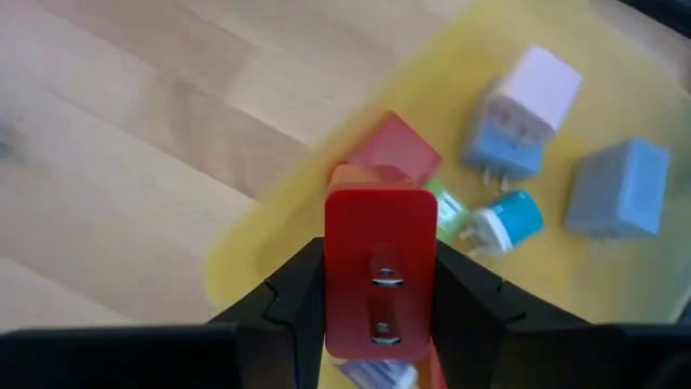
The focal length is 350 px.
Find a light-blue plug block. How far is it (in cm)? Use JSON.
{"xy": [618, 192], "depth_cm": 21.0}
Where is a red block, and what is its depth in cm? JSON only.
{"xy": [394, 147], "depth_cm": 20.9}
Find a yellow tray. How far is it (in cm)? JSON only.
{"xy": [624, 285], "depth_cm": 24.2}
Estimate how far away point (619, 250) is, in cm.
24.7
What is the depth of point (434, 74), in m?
0.255
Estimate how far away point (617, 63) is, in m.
0.280
